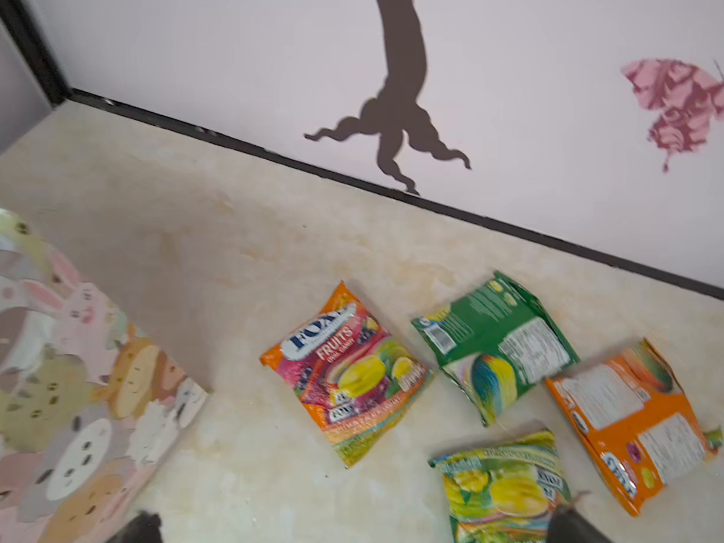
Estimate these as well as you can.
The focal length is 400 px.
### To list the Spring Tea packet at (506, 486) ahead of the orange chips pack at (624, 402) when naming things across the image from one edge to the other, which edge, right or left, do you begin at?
Left

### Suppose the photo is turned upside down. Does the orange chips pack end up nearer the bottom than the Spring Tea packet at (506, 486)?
Yes

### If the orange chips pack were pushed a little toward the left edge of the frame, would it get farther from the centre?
No

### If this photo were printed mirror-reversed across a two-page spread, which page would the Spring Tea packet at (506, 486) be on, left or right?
Left

